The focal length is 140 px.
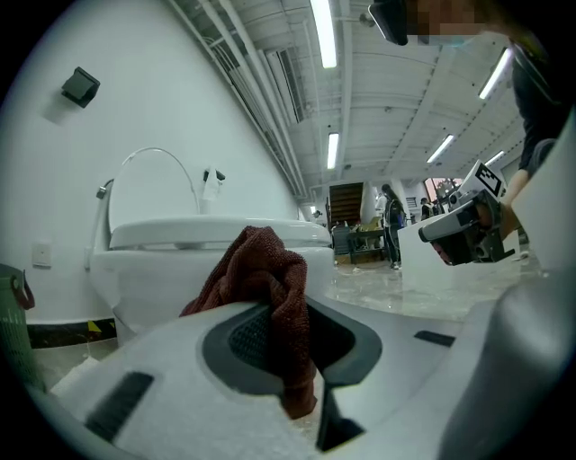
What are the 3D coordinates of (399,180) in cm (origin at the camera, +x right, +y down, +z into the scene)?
(383.2, -171.4, 375.4)

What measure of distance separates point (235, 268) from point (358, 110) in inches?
130.03

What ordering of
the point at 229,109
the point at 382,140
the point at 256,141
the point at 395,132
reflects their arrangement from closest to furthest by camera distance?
the point at 229,109 → the point at 256,141 → the point at 395,132 → the point at 382,140

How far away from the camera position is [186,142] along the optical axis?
0.791 m

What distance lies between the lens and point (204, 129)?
0.955m

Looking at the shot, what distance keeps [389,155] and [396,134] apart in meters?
0.854

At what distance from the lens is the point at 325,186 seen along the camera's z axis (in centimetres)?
448.7

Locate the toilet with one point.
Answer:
(181, 260)

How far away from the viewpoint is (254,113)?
178.7 centimetres

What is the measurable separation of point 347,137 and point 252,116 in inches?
85.98

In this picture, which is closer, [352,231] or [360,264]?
[360,264]

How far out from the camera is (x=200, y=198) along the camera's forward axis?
95.2cm

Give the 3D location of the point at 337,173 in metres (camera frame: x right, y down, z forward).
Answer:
(1.542, -1.728, 3.870)

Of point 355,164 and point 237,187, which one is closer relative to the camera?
point 237,187

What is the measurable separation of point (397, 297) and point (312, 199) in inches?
177.75

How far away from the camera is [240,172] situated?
1.560 metres

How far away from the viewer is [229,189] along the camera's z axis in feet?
4.354

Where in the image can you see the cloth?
(271,296)

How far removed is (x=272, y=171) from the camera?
2.759 meters
